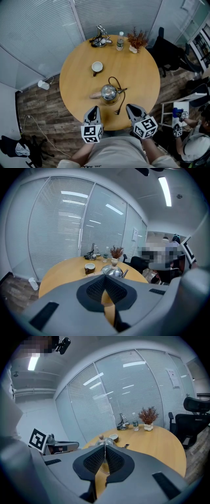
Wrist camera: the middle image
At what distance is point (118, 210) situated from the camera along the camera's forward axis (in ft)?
3.417

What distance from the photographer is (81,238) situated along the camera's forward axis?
2.712ft

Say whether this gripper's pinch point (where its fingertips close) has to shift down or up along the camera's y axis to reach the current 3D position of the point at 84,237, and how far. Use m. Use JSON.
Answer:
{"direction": "up", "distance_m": 0.314}

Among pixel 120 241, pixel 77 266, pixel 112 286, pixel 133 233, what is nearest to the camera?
pixel 112 286

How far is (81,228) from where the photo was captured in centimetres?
76.7

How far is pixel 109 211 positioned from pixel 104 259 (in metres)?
1.051

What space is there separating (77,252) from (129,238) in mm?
1559

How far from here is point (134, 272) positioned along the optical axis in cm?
52.6

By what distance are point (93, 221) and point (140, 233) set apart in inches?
83.71

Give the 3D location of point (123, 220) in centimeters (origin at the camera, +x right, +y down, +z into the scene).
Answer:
(52.2, -88.1, 120.4)

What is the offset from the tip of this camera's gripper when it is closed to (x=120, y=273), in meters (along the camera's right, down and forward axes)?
(0.054, 0.037, 0.080)

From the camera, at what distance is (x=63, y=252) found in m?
0.714

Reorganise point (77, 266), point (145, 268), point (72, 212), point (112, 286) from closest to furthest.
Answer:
1. point (112, 286)
2. point (77, 266)
3. point (72, 212)
4. point (145, 268)

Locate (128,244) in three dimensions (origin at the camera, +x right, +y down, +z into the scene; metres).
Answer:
(0.780, -0.228, 1.566)

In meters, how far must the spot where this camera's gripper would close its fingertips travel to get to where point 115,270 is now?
0.095

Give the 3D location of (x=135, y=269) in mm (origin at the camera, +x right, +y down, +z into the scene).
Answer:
(651, 376, 930)

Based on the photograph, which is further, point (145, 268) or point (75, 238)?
point (145, 268)

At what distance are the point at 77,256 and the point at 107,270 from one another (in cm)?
85.9

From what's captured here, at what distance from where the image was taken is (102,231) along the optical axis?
3.218ft

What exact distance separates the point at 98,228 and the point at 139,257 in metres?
0.917

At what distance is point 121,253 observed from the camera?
678mm

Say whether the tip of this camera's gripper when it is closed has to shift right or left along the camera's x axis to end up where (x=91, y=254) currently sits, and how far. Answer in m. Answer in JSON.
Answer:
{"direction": "left", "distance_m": 0.210}

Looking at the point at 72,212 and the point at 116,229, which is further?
the point at 116,229

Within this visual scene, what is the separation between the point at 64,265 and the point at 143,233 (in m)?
3.108

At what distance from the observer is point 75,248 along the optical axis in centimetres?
81.1

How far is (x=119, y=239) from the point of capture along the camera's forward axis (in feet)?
4.230

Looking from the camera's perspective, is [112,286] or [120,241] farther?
[120,241]
